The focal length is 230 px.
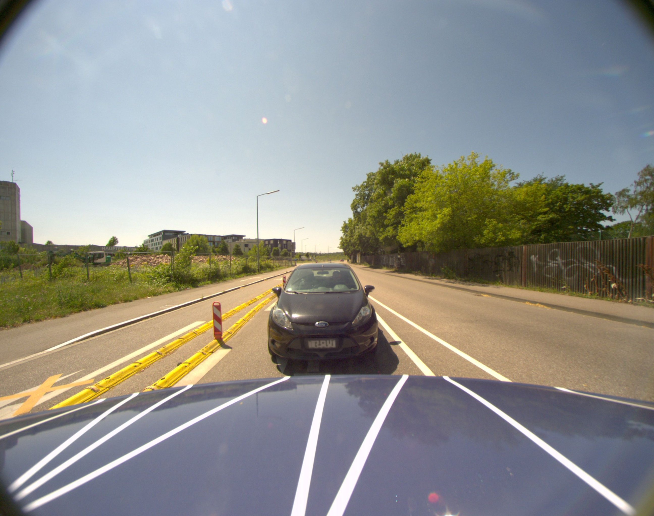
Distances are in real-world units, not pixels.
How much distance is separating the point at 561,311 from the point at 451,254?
978cm

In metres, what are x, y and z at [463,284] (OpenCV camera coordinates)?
(8.10, 1.40, 13.75)

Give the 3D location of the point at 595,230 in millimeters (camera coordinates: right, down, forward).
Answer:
(49401, -5574, 42457)

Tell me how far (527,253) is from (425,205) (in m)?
6.53

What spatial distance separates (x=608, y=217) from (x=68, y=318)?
237 ft

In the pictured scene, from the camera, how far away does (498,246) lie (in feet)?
43.6

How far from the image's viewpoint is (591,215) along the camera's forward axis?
42298 mm

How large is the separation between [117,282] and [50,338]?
10265 mm

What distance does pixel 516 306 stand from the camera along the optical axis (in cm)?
826

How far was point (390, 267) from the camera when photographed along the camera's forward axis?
29232mm

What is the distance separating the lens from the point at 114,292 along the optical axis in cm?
1060

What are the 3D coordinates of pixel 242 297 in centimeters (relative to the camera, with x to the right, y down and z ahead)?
(-391, 168, 1043)

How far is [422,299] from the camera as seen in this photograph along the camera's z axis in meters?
9.48

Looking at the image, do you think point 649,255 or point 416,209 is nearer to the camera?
point 649,255

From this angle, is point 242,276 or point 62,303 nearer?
point 62,303

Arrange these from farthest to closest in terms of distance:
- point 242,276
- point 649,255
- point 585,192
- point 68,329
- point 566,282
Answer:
point 585,192, point 242,276, point 566,282, point 649,255, point 68,329

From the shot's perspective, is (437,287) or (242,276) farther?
(242,276)

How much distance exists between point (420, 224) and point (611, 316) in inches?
425

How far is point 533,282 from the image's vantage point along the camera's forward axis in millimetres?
10466

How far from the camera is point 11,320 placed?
18.6 ft

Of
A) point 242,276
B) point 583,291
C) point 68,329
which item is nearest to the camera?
point 68,329

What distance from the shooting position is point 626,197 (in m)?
48.2

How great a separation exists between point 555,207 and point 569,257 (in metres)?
51.1
